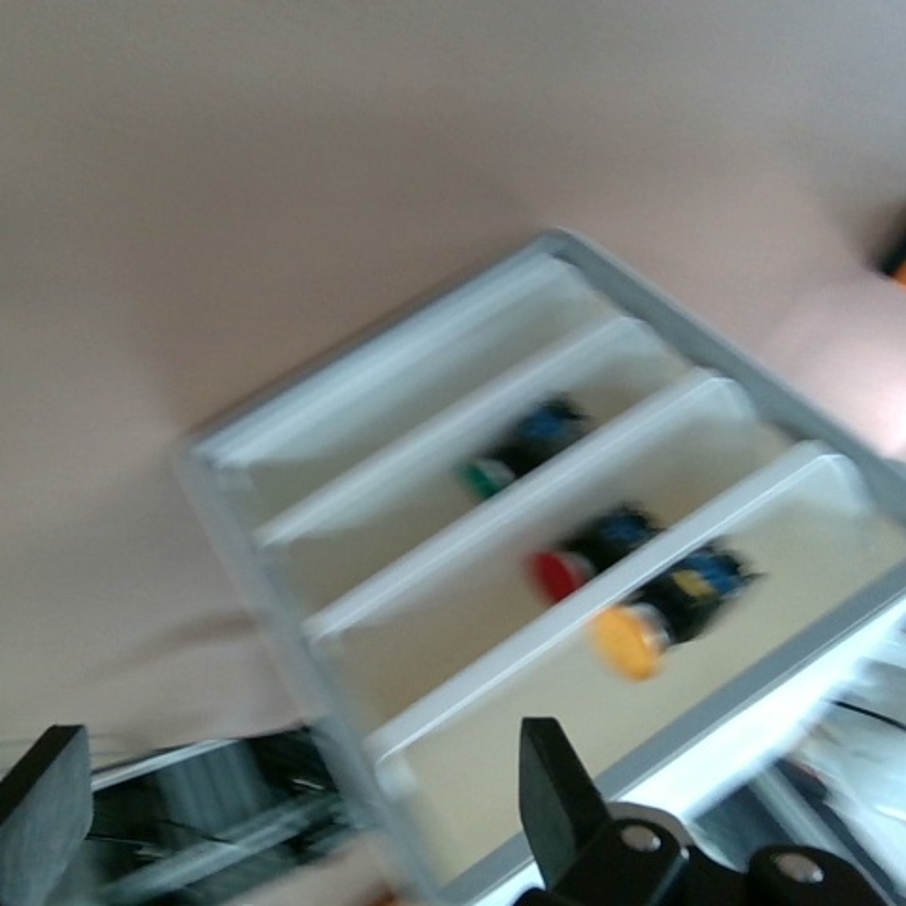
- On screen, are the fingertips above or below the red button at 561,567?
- The fingertips appear below the red button at 561,567 in the frame.
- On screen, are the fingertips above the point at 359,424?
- No.
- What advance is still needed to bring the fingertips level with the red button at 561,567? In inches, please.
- 8.3 in or so.
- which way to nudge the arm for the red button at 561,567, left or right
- Right, judging by the image.
